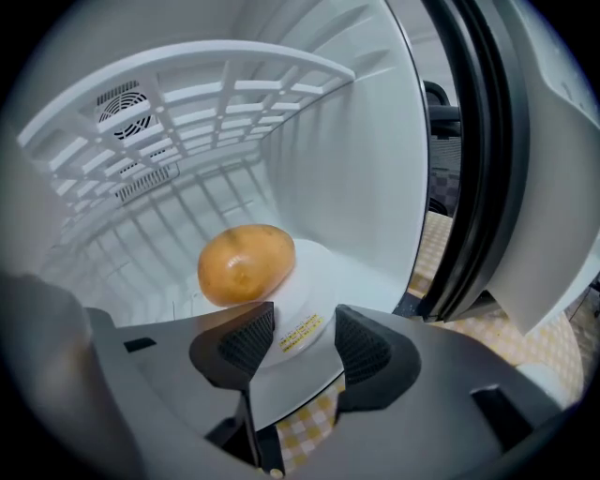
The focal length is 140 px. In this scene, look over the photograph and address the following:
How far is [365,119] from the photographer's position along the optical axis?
7.5cm

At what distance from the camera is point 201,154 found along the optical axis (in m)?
0.143

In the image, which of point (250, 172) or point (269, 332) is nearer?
point (269, 332)

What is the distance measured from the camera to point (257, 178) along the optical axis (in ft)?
0.663

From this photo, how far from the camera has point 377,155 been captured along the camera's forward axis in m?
0.083

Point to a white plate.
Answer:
(313,282)

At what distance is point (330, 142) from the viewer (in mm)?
104

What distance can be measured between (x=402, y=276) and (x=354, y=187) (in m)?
0.090

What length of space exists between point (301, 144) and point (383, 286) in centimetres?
16.4

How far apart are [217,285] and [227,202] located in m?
0.127

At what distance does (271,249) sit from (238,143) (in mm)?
160

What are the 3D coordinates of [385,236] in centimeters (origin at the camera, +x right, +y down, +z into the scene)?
(7.1, 0.0, 10.8)

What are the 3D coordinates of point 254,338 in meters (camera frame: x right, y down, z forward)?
(-0.028, 0.063, 0.074)

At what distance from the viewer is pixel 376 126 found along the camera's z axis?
2.85 inches

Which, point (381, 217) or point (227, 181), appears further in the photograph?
point (227, 181)

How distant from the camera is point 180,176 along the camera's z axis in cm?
14.2

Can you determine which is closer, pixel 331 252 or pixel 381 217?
pixel 381 217

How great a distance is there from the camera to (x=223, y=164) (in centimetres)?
17.1
